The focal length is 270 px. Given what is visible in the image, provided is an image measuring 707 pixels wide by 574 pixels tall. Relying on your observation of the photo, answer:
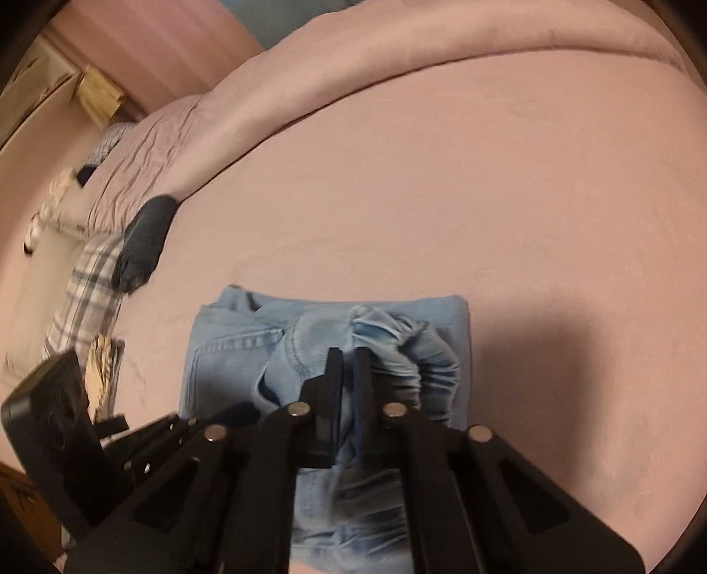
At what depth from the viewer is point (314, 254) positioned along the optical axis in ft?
0.747

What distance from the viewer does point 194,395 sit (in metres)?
0.168

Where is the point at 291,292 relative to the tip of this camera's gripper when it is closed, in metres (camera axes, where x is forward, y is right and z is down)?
(0.091, -0.052, -0.034)

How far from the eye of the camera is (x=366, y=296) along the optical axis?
0.184 m

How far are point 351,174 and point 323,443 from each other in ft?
0.797

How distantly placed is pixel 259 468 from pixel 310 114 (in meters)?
0.469

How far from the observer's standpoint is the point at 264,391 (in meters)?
0.148

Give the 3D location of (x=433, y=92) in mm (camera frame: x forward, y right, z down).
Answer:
(255, 96, -237)

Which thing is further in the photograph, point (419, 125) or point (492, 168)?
point (419, 125)

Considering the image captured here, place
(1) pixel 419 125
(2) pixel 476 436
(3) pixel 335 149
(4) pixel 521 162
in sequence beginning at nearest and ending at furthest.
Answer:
(2) pixel 476 436 < (4) pixel 521 162 < (1) pixel 419 125 < (3) pixel 335 149

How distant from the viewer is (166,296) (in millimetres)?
366

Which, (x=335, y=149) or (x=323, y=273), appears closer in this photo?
(x=323, y=273)

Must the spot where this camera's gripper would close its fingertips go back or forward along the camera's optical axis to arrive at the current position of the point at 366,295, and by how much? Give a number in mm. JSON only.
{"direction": "forward", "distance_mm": 56}

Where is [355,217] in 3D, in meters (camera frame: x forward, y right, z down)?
(0.223, 0.002, -0.061)

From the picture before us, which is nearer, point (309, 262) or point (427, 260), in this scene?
point (427, 260)

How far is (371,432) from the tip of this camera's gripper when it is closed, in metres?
0.057

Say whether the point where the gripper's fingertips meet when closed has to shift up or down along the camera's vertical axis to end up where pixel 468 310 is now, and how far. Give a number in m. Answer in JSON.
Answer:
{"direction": "up", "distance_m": 0.025}

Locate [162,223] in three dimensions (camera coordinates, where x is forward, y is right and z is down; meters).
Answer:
(0.486, -0.427, -0.148)

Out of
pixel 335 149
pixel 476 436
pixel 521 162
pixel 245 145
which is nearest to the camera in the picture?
pixel 476 436

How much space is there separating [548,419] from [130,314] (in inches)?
27.50

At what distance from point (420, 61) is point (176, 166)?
1.819 feet

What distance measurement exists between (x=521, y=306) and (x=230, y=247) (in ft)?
1.009

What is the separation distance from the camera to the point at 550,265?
130 mm

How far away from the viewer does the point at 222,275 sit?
292 millimetres

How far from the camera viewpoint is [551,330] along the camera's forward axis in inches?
4.61

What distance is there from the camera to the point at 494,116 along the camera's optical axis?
0.645ft

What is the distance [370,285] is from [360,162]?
143mm
